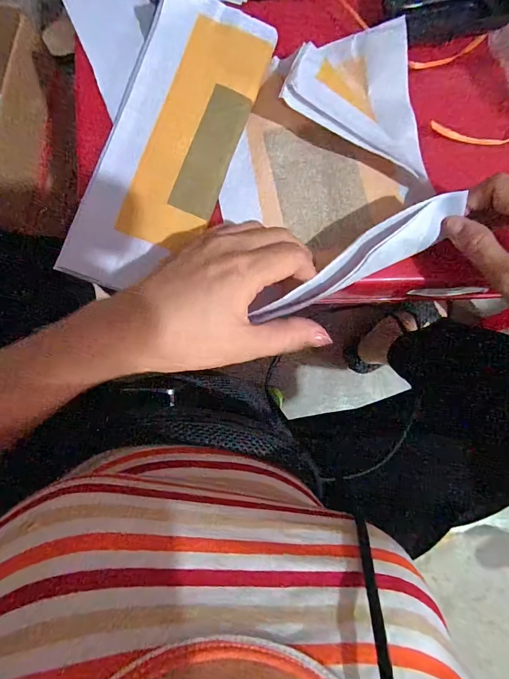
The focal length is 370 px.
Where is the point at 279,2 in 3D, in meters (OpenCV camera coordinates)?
(0.021, -0.284, 0.311)

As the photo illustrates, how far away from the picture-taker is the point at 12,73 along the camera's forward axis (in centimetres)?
54.4

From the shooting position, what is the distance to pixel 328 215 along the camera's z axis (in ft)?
0.986

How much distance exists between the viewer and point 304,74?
273 millimetres

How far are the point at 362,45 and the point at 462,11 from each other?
0.330 ft

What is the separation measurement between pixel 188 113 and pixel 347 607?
338 mm

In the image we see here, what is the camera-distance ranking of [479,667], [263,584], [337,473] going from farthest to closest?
[479,667] → [337,473] → [263,584]

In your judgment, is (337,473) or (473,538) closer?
(337,473)

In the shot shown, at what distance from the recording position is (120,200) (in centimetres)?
27.6

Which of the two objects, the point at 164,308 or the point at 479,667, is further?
the point at 479,667

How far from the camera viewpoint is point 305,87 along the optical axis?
0.266 m

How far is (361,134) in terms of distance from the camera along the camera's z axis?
28.9cm

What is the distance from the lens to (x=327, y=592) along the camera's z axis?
0.181 metres

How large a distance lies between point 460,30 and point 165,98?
261 millimetres

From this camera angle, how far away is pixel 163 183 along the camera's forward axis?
280 millimetres

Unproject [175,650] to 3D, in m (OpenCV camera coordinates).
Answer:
(-0.030, 0.119, 0.142)

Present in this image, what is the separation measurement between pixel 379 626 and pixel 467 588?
2.673ft

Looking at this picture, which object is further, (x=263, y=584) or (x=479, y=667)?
(x=479, y=667)

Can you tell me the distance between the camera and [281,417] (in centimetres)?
43.3

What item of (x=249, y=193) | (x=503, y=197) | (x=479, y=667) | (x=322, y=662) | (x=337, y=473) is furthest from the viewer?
(x=479, y=667)

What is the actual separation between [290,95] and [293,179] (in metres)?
0.057

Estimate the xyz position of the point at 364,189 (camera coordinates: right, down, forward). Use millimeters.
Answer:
(90, -122, 302)

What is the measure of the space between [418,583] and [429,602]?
12mm
